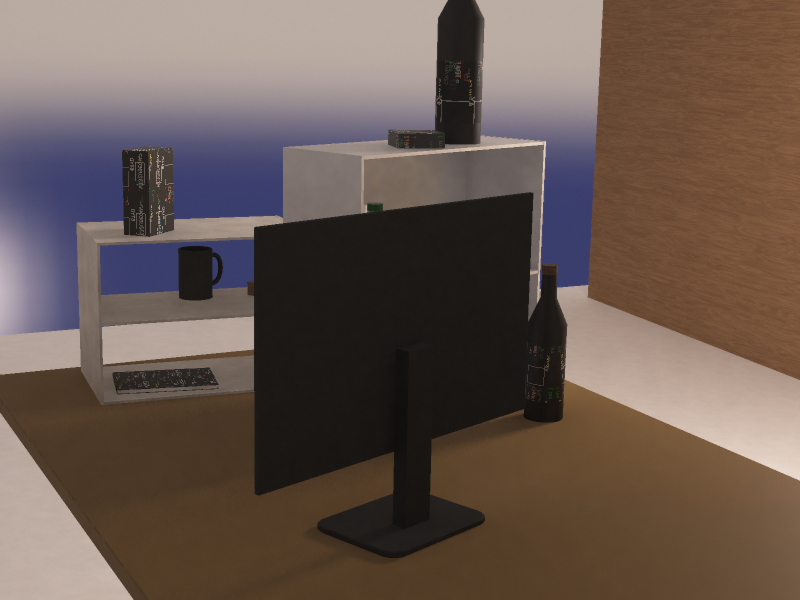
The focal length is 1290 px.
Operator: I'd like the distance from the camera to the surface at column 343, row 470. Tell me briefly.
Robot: Roughly 2.18 m.
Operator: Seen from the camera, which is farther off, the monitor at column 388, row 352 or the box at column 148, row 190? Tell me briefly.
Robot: It would be the box.
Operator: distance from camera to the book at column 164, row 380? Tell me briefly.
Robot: That's 2.65 m.
